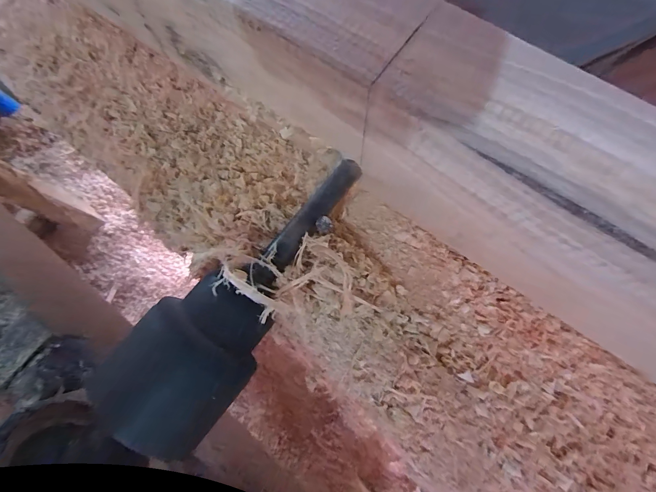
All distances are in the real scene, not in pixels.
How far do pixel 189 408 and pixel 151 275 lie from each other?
707 mm

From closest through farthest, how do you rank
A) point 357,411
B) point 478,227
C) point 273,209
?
point 478,227 < point 273,209 < point 357,411

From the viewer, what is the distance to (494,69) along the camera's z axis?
122 mm

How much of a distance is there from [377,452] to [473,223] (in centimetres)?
56.1

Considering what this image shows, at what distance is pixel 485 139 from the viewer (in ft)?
0.381

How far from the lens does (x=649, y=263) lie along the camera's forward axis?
10.5 centimetres

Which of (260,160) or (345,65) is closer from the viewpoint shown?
(345,65)

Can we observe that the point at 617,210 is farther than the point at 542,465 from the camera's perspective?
No

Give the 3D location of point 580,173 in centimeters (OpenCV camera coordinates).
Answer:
(8.9, -2.6, 11.0)

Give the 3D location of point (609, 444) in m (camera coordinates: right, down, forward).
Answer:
(0.157, 0.111, 0.174)

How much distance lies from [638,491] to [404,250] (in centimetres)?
17.6

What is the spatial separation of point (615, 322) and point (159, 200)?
0.899 ft

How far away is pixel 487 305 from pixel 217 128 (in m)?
0.231

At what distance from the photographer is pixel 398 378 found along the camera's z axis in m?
0.174

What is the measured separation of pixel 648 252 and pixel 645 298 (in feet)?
0.107

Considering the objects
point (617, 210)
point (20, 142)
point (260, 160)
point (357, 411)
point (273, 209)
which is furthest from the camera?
point (20, 142)

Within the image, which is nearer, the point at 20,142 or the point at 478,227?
the point at 478,227

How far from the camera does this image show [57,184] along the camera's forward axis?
0.826 metres

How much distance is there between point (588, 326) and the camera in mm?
176

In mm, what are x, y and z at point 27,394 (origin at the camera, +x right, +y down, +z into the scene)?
(-177, 87, 183)

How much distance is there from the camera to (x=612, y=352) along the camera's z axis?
183 millimetres

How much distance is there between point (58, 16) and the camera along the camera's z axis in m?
0.288

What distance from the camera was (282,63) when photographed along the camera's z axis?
0.150m
